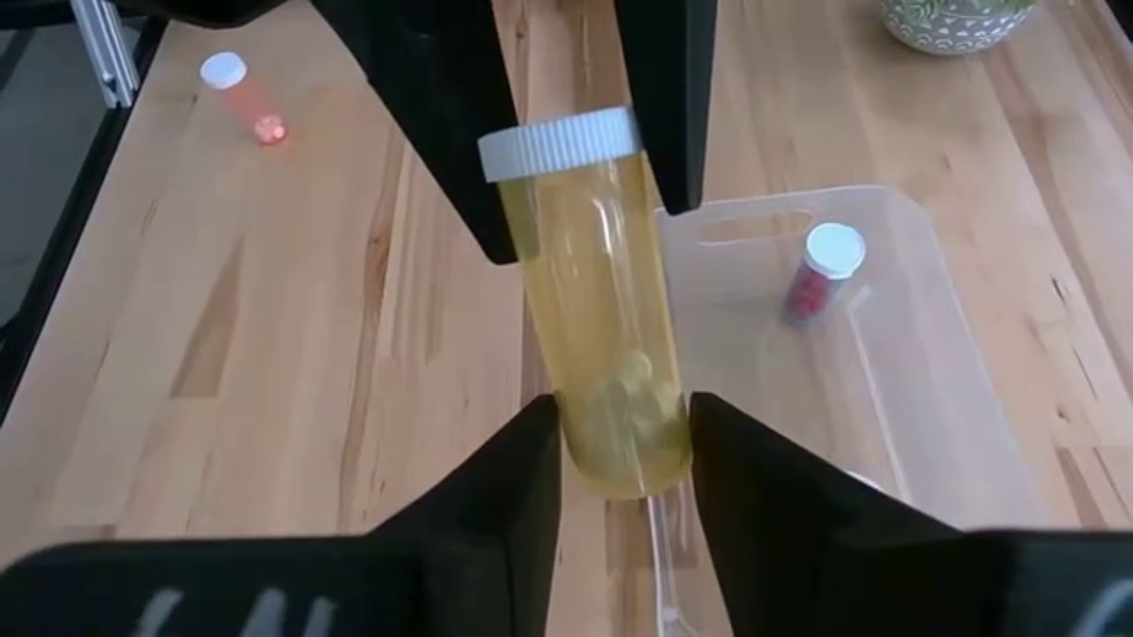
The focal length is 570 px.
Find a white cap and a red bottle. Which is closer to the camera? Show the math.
White cap: pixel (579, 140), depth ≈ 8.5 cm
Red bottle: pixel (836, 245), depth ≈ 26.7 cm
Comparison: 8.5 < 26.7
Closer to the camera: white cap
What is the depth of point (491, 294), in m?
0.34
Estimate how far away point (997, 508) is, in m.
0.27
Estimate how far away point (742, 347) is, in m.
0.31
